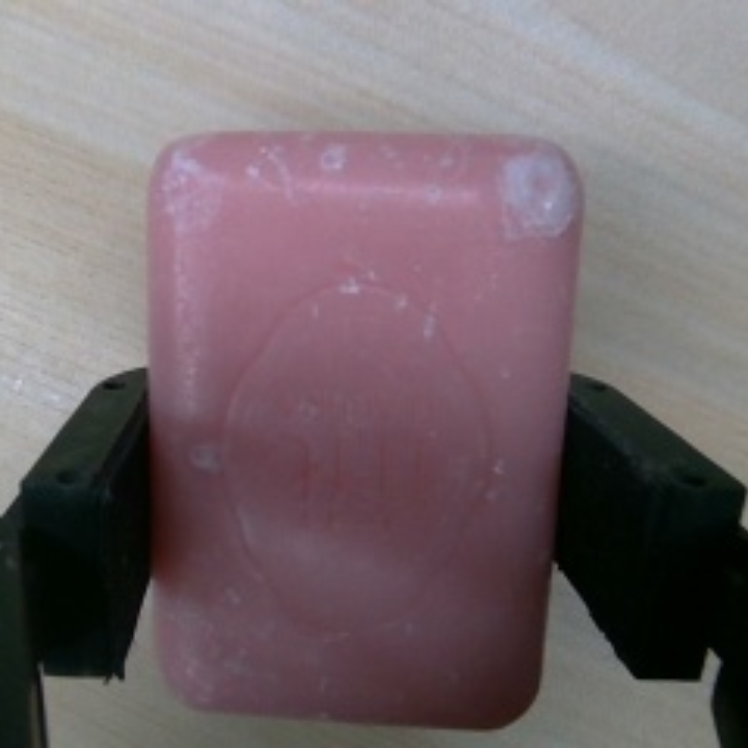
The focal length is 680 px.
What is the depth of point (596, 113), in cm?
11.8
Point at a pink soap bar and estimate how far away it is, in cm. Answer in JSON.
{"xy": [363, 257], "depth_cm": 7.6}
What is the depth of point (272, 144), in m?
0.076
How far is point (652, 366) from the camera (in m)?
0.124
